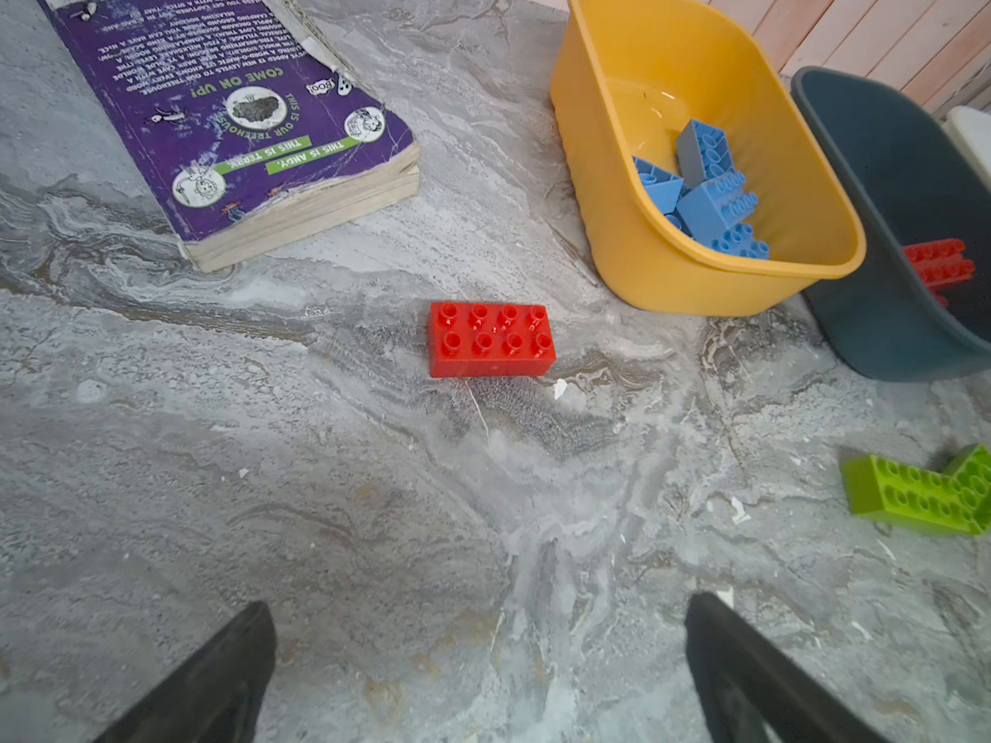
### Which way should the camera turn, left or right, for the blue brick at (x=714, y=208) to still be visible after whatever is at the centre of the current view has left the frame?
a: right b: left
a

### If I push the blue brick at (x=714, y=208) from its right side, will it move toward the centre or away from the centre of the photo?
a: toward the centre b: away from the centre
a

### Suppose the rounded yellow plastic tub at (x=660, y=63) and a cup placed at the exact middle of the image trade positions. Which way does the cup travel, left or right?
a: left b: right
b

